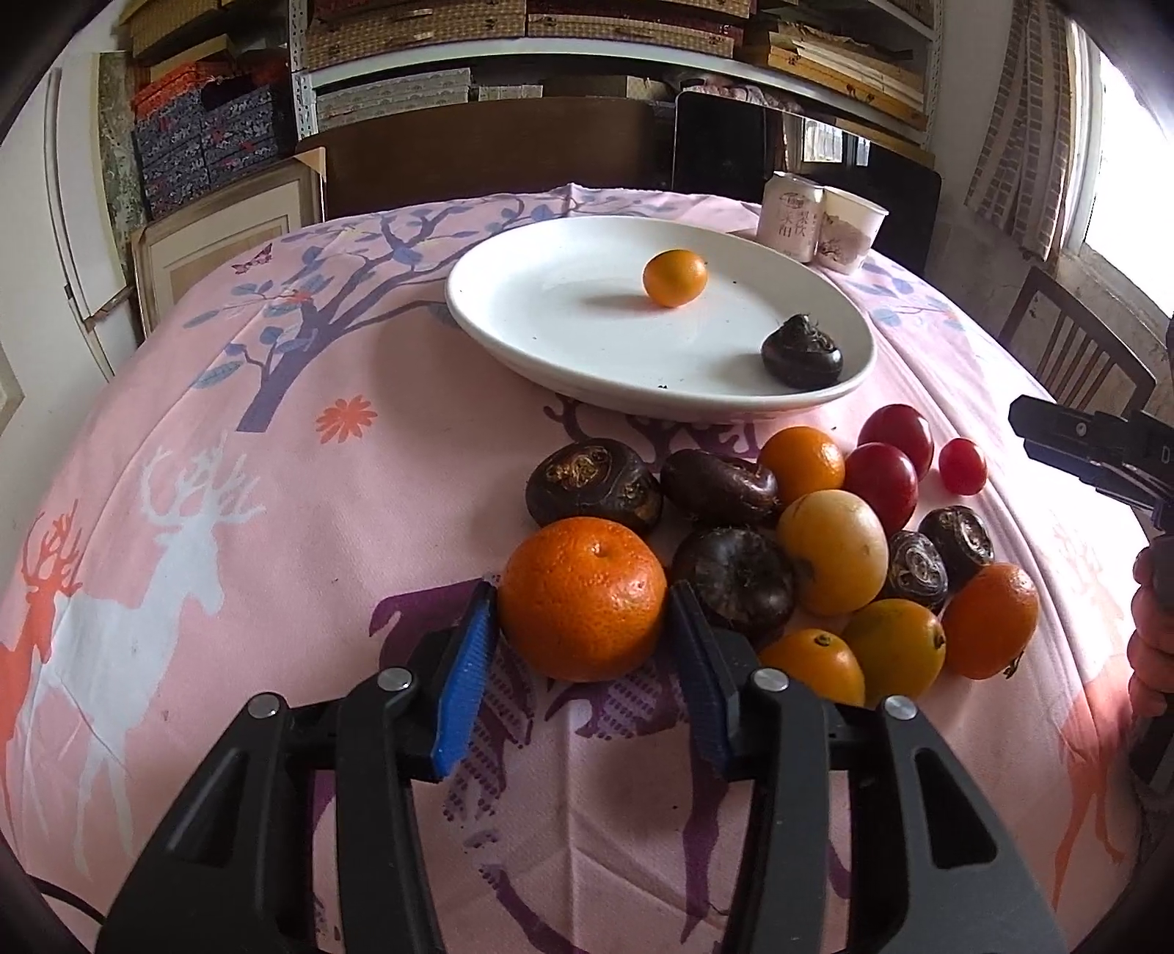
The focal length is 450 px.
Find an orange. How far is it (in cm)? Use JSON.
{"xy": [580, 594], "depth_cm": 10.4}
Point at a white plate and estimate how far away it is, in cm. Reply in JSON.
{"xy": [552, 296], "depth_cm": 27.0}
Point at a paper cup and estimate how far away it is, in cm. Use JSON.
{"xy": [850, 227], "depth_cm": 33.5}
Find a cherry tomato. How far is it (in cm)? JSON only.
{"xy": [899, 425], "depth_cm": 16.5}
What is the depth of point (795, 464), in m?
0.151
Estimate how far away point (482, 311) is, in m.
0.232
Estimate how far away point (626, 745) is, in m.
0.112
